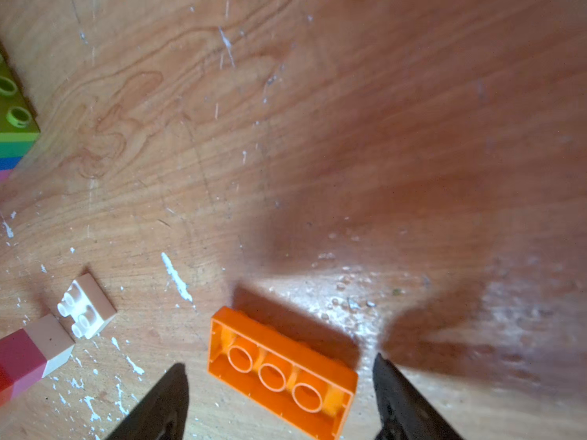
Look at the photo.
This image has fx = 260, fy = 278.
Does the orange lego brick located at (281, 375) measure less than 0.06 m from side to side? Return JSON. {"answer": true}
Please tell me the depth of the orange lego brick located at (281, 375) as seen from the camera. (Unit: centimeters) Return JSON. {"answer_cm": 11.0}
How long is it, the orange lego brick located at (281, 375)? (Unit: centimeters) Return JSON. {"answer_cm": 6.4}
